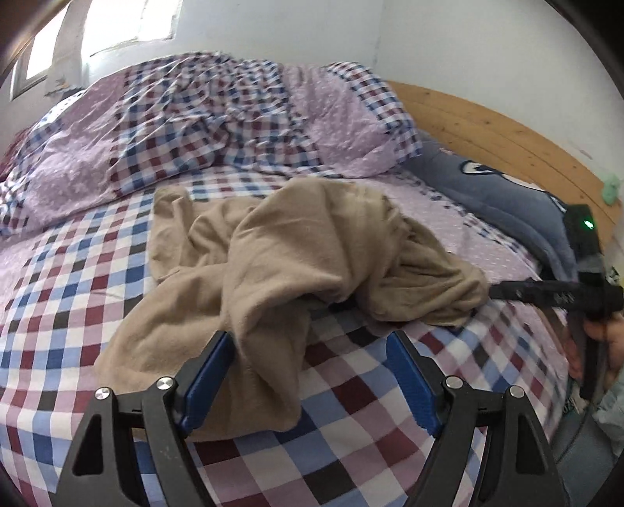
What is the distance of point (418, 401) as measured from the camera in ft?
0.235

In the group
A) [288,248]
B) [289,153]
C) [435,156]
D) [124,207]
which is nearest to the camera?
[288,248]

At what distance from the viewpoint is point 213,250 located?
232 millimetres

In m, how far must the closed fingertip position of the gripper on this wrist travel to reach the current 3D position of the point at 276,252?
0.050

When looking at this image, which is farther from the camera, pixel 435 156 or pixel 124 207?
pixel 435 156

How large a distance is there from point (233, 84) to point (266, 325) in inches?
31.26

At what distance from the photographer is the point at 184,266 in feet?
0.725

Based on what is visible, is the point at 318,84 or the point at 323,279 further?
the point at 318,84

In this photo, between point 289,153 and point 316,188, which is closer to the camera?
point 316,188

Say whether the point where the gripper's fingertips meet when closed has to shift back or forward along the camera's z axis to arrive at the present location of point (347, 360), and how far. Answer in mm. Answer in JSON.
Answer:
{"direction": "forward", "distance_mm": 45}

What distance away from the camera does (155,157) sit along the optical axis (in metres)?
0.390

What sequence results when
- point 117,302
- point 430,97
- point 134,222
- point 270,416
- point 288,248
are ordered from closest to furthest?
point 270,416 → point 288,248 → point 117,302 → point 134,222 → point 430,97

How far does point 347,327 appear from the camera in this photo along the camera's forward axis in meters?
0.217

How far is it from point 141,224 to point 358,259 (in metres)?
0.303

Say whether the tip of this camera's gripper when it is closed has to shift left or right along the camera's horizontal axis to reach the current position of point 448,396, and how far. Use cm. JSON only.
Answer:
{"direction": "right", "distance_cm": 4.8}

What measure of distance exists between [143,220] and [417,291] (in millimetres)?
373

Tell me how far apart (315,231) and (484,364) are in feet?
0.715

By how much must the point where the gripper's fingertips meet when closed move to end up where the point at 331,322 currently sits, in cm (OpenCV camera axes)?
(2.3, 1.4, 9.1)

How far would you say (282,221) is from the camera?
15.1cm

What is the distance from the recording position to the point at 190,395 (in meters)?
0.066

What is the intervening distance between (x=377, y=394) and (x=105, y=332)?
23.8 cm

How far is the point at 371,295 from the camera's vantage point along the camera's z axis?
0.674 ft

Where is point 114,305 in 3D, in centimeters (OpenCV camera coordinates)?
(-19.4, 3.5, 18.2)

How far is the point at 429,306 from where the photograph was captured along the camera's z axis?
0.218m

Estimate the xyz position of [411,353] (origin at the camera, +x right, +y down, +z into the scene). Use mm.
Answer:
(44, 35, 91)

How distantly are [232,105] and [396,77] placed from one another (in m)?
1.031

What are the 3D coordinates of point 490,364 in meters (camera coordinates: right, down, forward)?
(0.193, 0.099, 0.185)
